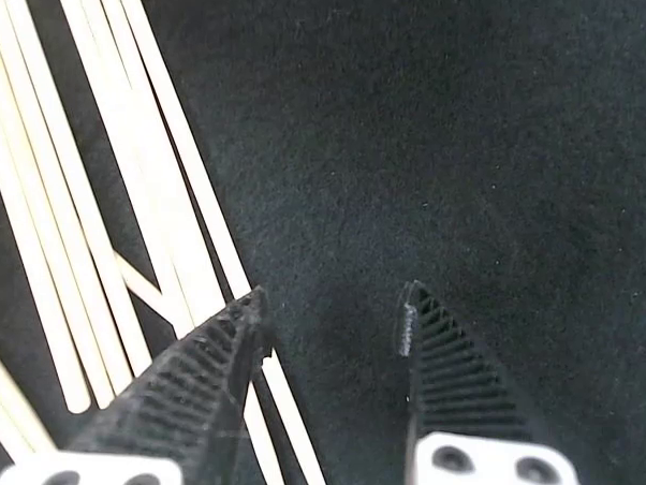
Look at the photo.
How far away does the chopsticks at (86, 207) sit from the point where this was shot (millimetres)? Depth: 148 millimetres.
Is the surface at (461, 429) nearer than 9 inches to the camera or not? Yes
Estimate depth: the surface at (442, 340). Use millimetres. 113 millimetres from the camera.
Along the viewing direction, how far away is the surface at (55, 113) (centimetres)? 14.8 centimetres from the camera.
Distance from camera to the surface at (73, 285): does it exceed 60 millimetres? Yes
